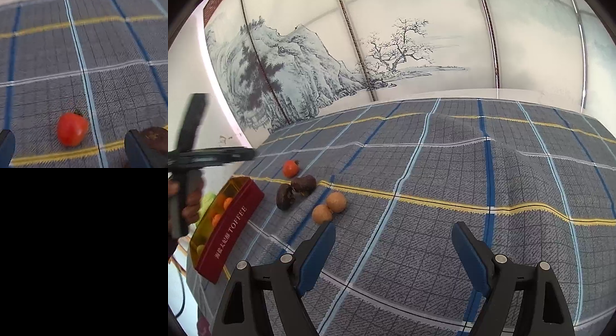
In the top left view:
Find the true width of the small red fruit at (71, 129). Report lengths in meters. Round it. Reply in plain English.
The width of the small red fruit at (71, 129) is 0.03 meters.
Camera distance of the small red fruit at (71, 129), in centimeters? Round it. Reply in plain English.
The range from the camera to the small red fruit at (71, 129) is 18 centimeters.
